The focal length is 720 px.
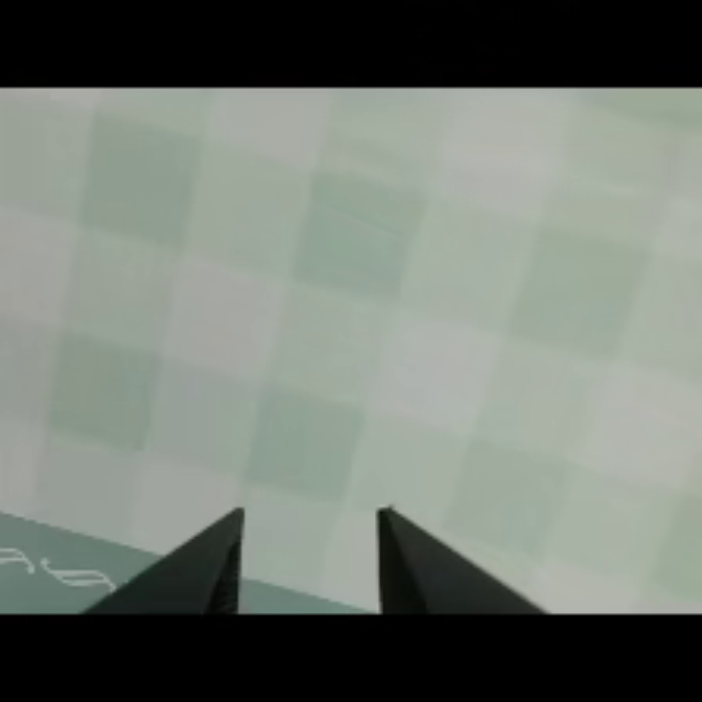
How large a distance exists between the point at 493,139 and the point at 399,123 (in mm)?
32

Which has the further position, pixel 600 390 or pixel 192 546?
pixel 600 390

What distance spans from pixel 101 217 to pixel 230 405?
0.08 m

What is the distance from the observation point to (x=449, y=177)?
24.5 centimetres

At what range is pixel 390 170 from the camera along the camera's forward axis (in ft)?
0.81

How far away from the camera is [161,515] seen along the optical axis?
28.4 cm

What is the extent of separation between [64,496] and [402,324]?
14.9cm

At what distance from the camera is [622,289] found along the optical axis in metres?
0.25

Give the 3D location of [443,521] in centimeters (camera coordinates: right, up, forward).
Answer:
(5.3, -5.0, 27.3)

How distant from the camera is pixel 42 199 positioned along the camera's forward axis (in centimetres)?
25.8

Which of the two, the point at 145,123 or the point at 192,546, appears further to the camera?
the point at 145,123

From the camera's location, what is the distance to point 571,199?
0.24 meters

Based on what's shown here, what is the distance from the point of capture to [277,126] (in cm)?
24.5

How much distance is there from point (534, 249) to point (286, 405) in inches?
4.09

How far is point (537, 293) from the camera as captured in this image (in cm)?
25.1

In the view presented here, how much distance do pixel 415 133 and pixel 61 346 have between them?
149 mm

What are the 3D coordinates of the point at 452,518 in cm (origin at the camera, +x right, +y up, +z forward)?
(5.6, -4.9, 27.3)

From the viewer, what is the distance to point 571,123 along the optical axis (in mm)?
237

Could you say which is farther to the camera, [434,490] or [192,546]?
[434,490]

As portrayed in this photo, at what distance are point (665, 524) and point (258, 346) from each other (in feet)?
0.54

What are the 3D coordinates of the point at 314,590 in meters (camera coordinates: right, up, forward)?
(0.004, -0.080, 0.286)
